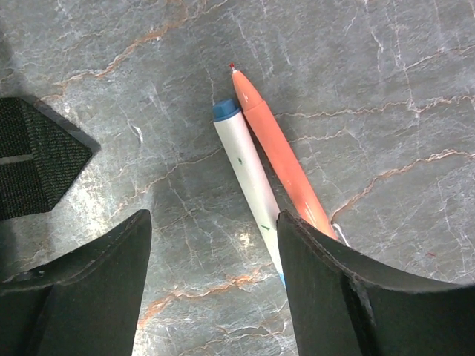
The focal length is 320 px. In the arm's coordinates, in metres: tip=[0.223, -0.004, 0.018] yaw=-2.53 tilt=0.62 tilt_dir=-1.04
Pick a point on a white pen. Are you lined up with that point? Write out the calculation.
White pen: pixel (246, 166)
Spot straight below the gripper: (212, 205)
Gap right in the picture ≈ 0.015 m
Gap up in the picture ≈ 0.021 m
Picture right, in the arm's axes = (cos(yaw), sin(yaw)) = (cos(-2.53), sin(-2.53)) = (-0.819, -0.574)
Picture up, in the arm's axes = (-sin(yaw), cos(yaw)) = (0.574, -0.819)
Move = gap right × picture right + gap up × picture up = 0.015 × (-0.819, -0.574) + 0.021 × (0.574, -0.819) = (0.000, -0.026) m
Goal = tip + move = (0.223, -0.004) + (0.000, -0.026) = (0.223, -0.030) m
Length of the move = √(0.000² + (-0.026)²) = 0.026 m
Lined up (within 0.02 m)? 0.026 ≥ 0.02, so no
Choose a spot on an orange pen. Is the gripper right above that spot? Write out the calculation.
Orange pen: pixel (275, 144)
Spot straight below the gripper: (212, 205)
Gap right in the picture ≈ 0.028 m
Gap up in the picture ≈ 0.032 m
Picture right, in the arm's axes = (cos(yaw), sin(yaw)) = (cos(-2.53), sin(-2.53)) = (-0.819, -0.574)
Picture up, in the arm's axes = (-sin(yaw), cos(yaw)) = (0.574, -0.819)
Move = gap right × picture right + gap up × picture up = 0.028 × (-0.819, -0.574) + 0.032 × (0.574, -0.819) = (-0.005, -0.042) m
Goal = tip + move = (0.223, -0.004) + (-0.005, -0.042) = (0.218, -0.046) m
Length of the move = √((-0.005)² + (-0.042)²) = 0.042 m
Lined up (within 0.02 m)? 0.042 ≥ 0.02, so no
